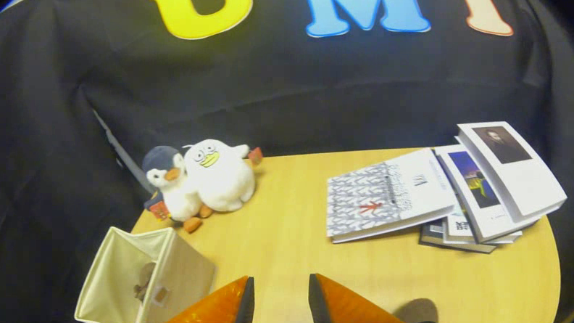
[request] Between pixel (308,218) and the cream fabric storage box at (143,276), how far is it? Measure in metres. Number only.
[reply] 0.41
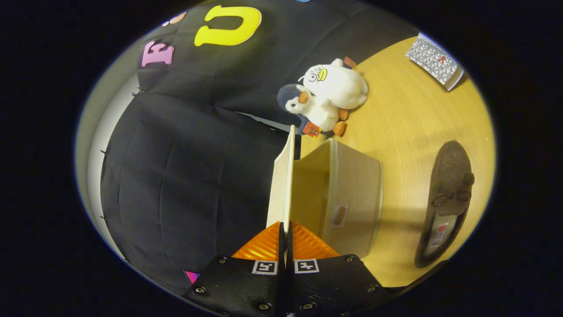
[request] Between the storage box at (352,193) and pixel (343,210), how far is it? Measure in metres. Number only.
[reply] 0.03
